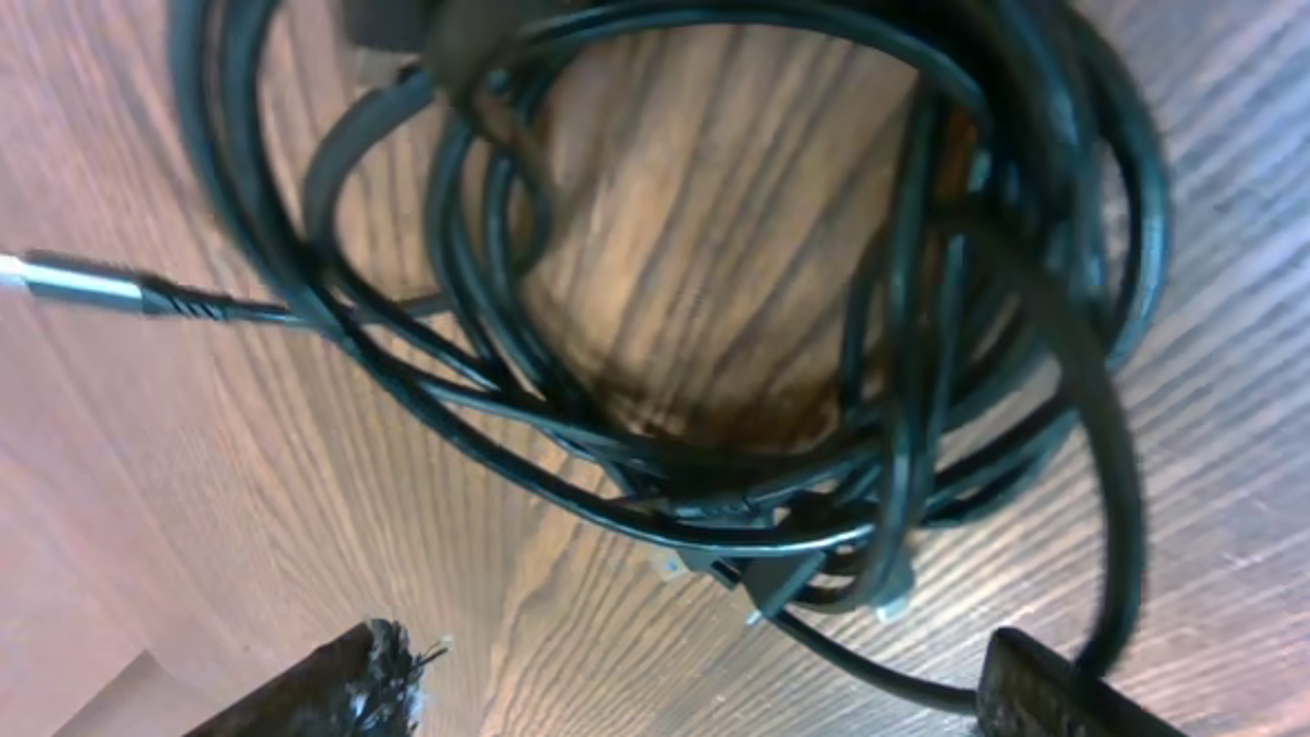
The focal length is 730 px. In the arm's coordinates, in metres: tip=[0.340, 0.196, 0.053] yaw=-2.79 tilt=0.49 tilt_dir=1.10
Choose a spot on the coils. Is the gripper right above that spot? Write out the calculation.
Coils: at (736, 335)
Going straight down, the gripper lands at: (830, 369)
Offset right in the picture ≈ -0.020 m
Offset up in the picture ≈ 0.002 m
Picture right, in the arm's axes = (cos(yaw), sin(yaw)) = (cos(-2.79), sin(-2.79)) = (-0.939, -0.344)
Picture up, in the arm's axes = (-sin(yaw), cos(yaw)) = (0.344, -0.939)
Move = offset right · picture right + offset up · picture up = -0.020 · (-0.939, -0.344) + 0.002 · (0.344, -0.939) = (0.019, 0.005) m
New position = tip + move = (0.340, 0.196) + (0.019, 0.005) = (0.359, 0.201) m
Distance to move = √(0.019² + 0.005²) = 0.01965 m
Lined up (within 0.02 m)? 0.01965 < 0.02, so yes
